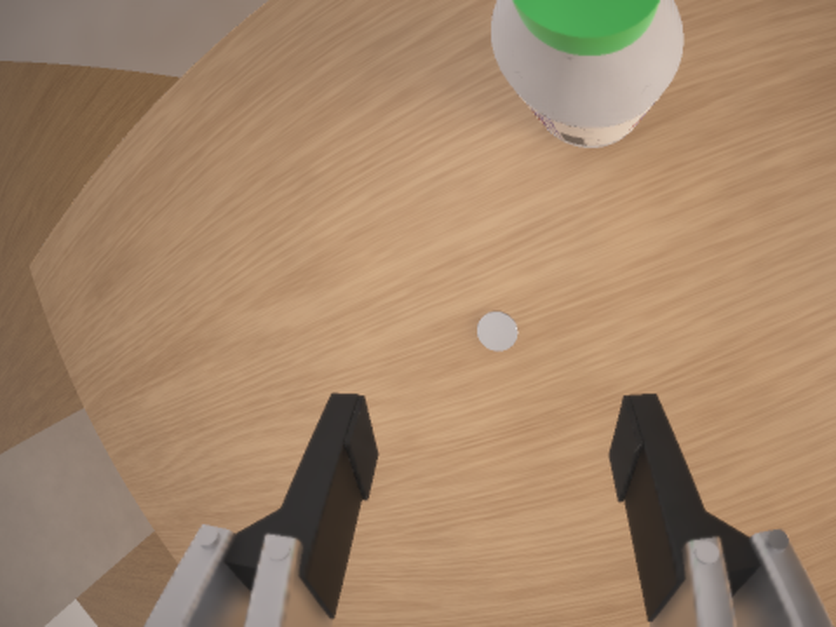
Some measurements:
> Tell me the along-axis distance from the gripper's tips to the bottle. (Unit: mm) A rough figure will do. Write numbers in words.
Twenty-eight millimetres
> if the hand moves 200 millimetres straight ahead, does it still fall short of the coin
No
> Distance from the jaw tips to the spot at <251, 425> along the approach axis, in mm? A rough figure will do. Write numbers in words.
One hundred seventeen millimetres
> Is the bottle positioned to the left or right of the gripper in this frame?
Right
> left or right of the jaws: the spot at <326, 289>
Left
